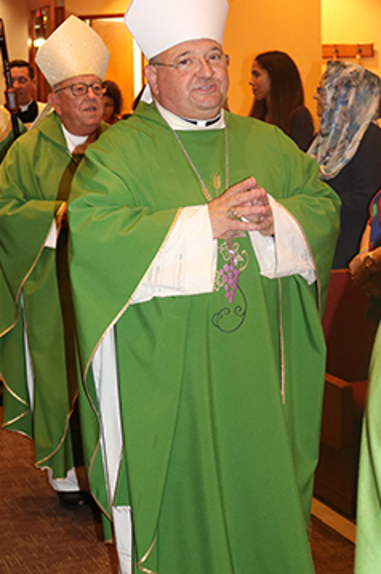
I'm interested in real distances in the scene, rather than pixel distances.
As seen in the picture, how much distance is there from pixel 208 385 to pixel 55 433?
4.93ft

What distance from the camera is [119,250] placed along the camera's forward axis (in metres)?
2.31

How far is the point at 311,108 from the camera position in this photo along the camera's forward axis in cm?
833

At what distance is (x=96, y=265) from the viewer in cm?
234

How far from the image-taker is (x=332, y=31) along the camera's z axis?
30.4ft

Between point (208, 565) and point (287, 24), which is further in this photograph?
point (287, 24)

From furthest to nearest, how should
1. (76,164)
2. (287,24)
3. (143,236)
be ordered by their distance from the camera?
(287,24) → (76,164) → (143,236)

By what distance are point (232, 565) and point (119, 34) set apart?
8.03 metres

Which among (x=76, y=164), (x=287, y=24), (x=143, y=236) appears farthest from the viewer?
(x=287, y=24)

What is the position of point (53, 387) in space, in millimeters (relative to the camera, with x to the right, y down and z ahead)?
(-515, 376, 3770)

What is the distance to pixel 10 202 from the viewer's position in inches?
151

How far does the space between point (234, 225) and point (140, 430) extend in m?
0.54

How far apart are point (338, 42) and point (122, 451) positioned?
24.3 feet

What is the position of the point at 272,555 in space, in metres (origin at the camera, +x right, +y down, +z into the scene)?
(0.20, 0.65, 2.47)

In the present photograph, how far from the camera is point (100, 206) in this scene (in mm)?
2379

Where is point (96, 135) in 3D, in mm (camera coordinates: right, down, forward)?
(-377, -609, 3976)

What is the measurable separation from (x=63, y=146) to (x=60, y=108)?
0.15 m

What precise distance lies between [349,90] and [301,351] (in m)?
2.18

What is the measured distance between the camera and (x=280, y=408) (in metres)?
2.46

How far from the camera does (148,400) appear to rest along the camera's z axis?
7.90 feet

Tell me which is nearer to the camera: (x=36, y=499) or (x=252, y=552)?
(x=252, y=552)

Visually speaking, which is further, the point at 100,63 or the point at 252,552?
the point at 100,63

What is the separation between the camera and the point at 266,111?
18.5 feet
